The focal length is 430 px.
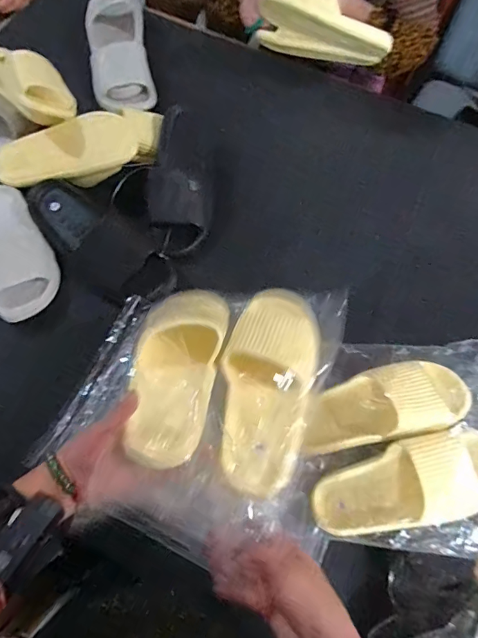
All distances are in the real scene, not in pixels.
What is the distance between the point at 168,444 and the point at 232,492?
0.083 meters

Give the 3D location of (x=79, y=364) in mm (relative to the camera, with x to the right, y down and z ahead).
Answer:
(-251, 72, 675)

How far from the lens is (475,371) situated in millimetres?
572

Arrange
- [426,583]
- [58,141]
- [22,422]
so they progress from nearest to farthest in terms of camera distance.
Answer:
[426,583]
[22,422]
[58,141]

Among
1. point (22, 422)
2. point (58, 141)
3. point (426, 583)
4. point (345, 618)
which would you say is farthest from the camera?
point (58, 141)

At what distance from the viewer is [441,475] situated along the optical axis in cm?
52.4

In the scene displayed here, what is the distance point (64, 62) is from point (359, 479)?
4.245 feet

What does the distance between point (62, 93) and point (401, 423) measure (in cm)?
75.3

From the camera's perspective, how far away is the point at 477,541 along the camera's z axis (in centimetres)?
50.0

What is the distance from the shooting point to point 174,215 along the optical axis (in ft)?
2.325

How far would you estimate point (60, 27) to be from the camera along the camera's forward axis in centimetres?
115.7

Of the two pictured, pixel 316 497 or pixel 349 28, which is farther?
pixel 349 28

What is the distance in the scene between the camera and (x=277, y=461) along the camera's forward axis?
46.6cm

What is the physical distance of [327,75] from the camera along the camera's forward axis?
1097 mm

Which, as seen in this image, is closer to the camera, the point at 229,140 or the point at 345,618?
the point at 345,618

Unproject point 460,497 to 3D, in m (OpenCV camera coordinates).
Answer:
(0.269, 0.217, 0.519)

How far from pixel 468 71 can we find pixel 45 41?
1251 mm

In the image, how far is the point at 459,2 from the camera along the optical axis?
1256 mm

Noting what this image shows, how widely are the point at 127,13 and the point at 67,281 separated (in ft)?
1.926

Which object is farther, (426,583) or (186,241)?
(186,241)

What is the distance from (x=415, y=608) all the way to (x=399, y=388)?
26.4cm

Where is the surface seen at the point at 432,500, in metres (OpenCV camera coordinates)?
(0.234, 0.219, 0.516)

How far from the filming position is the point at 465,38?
1296 mm
